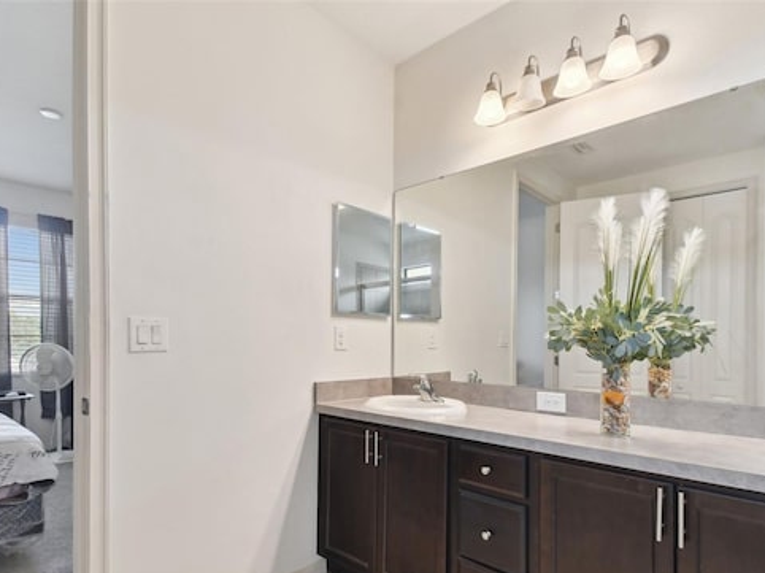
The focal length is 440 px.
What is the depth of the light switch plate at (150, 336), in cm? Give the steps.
Endpoints: (127, 334), (168, 334)
Actual size ≈ 14.3 cm
Apparent size = 168 - 127 = 41 px
Distance from the camera = focal length × actual size / apparent size = 440 × 14.3 / 41 = 153.5 cm
